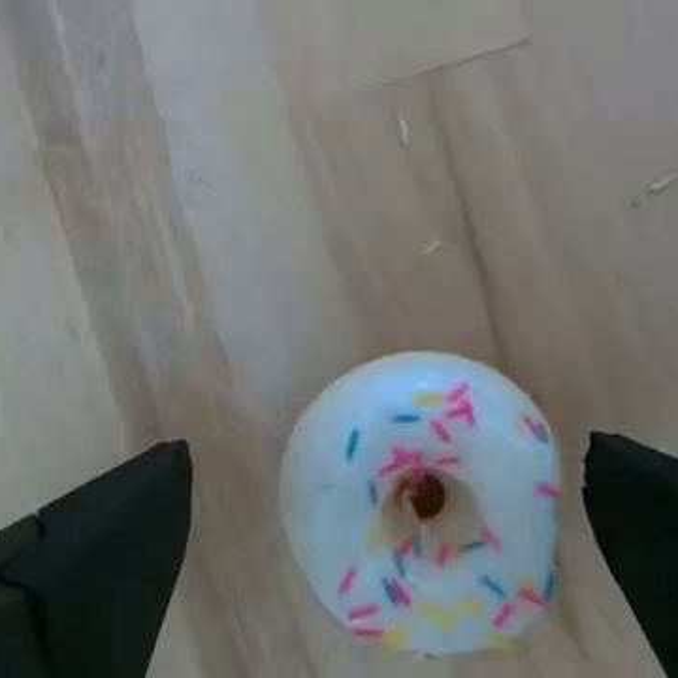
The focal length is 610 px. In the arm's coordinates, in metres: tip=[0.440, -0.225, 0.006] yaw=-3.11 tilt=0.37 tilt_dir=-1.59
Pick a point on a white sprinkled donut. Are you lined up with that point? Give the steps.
White sprinkled donut: at (430, 503)
Where the gripper would land: (383, 451)
Gap right in the image ≈ 0.008 m
Gap up in the image ≈ -0.009 m
Image right, in the arm's axes = (cos(yaw), sin(yaw)) = (cos(-3.11), sin(-3.11)) = (-1.000, -0.032)
Image up, in the arm's axes = (-sin(yaw), cos(yaw)) = (0.032, -1.000)
Move = gap right × image right + gap up × image up = 0.008 × (-1.000, -0.032) + (-0.009) × (0.032, -1.000) = (-0.008, 0.009) m
New position = tip + move = (0.440, -0.225) + (-0.008, 0.009) = (0.432, -0.216) m
Length of the move = √((-0.008)² + 0.009²) = 0.012 m
Lined up (within 0.02 m)? 0.012 < 0.02, so yes
